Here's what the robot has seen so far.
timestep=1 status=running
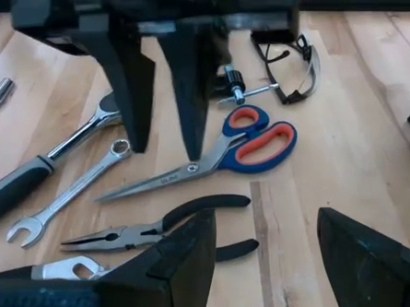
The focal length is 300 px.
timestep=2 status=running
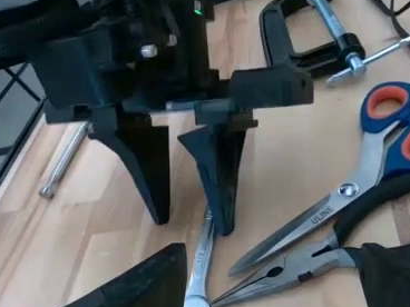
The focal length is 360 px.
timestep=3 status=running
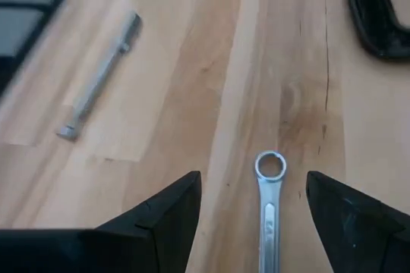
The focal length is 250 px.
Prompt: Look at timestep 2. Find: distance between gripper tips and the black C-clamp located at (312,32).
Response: 31.1 cm

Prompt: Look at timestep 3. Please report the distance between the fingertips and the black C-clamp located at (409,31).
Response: 16.9 cm

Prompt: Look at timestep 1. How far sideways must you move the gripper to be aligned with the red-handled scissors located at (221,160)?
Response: 2.8 cm to the left

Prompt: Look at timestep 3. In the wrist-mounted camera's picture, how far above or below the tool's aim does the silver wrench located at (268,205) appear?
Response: 3.5 cm down

